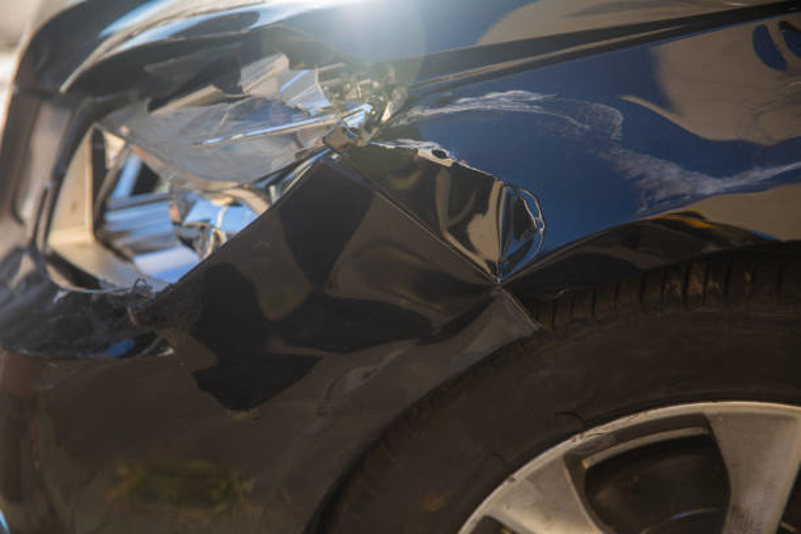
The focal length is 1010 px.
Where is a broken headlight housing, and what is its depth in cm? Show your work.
Location: (204, 164)
Edges: (47, 245), (385, 72)
Size in pixels = √((385 - 47)² + (245 - 72)²) = 380 px
Real size ≈ 31.0 cm
Depth = focal length × real size / size in pixels = 1010 × 31.0 / 380 = 82.4 cm
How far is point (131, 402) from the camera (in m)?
0.757
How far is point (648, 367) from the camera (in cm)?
73.1
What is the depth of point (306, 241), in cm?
71.9
